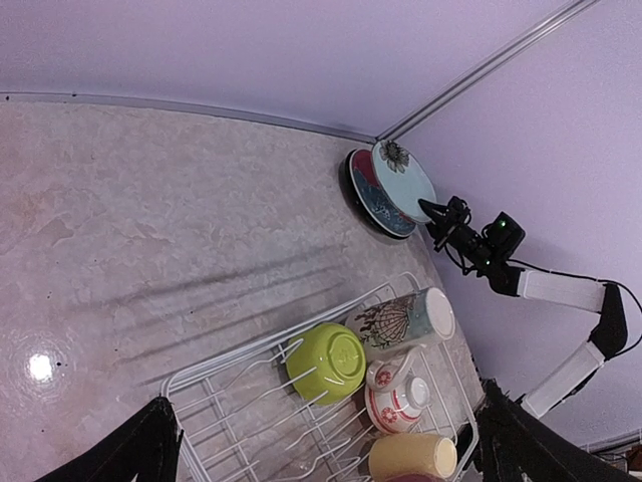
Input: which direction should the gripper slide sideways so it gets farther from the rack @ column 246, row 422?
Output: Right.
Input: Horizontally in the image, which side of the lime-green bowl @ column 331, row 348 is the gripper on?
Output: Left.
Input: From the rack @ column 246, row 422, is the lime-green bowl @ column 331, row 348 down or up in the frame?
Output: Up.
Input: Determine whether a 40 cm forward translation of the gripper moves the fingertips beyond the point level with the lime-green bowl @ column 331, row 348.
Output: Yes.
